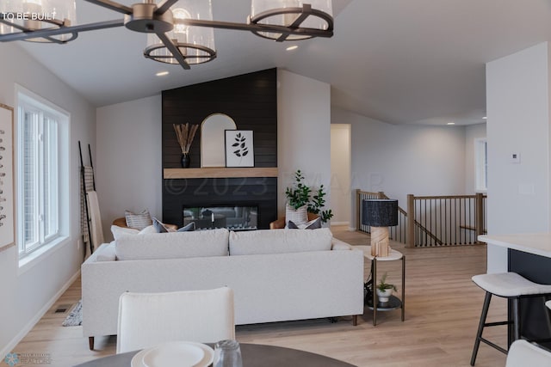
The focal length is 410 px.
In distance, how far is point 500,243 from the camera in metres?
2.73

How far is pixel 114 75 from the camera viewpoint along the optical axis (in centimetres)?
531

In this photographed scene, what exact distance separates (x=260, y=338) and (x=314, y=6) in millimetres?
2781

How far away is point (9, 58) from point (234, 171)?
13.3 feet

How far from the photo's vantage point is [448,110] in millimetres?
7750

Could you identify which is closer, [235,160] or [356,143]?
[235,160]

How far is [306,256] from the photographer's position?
3.51 meters

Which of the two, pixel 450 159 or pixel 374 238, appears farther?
pixel 450 159

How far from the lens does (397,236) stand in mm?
9898

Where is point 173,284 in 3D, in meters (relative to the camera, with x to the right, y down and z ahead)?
(-0.82, 0.82, 3.29)

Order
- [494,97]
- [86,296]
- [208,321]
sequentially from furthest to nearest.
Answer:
[494,97]
[86,296]
[208,321]

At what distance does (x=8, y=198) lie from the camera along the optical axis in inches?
125

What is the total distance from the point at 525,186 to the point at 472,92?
2.38 meters

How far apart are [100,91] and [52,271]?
2.73 meters

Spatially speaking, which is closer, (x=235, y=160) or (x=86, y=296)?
(x=86, y=296)

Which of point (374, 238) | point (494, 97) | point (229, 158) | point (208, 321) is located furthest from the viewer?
point (229, 158)

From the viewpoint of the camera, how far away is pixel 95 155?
22.7 ft

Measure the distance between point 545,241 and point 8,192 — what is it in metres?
3.92

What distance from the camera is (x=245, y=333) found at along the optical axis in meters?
3.52

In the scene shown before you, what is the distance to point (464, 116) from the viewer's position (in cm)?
838

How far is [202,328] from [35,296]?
302cm

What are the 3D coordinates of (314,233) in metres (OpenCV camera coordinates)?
(0.35, 0.45, 3.65)

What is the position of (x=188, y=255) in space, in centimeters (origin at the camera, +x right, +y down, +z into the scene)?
(-73, 60, 338)
